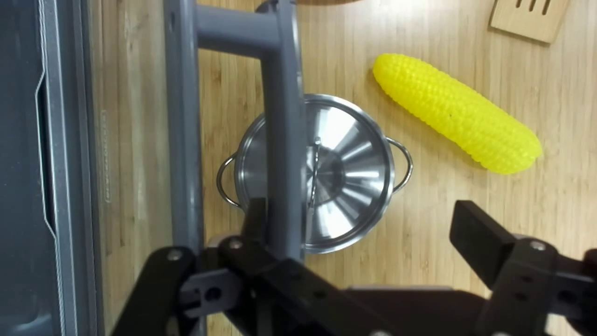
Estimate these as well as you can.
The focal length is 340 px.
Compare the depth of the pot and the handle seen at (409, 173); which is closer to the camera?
The pot

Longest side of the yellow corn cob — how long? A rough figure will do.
152 millimeters

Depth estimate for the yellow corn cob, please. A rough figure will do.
276 millimeters

